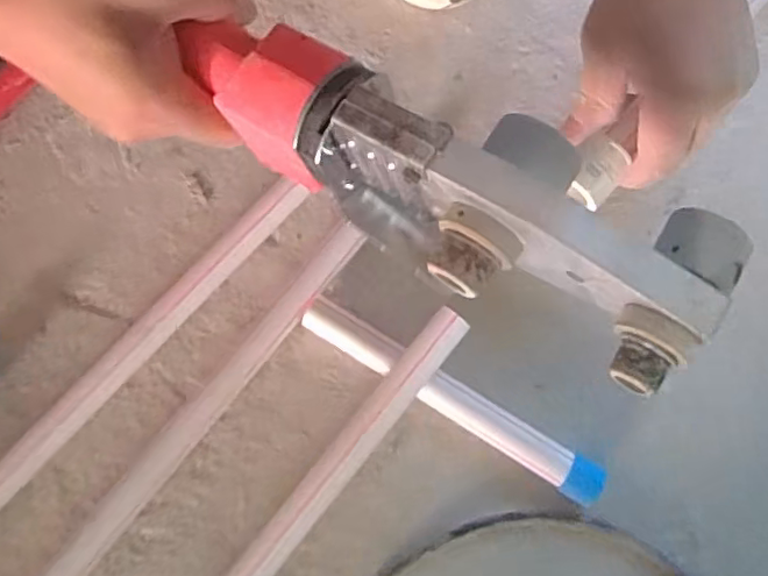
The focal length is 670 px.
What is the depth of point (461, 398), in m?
0.382
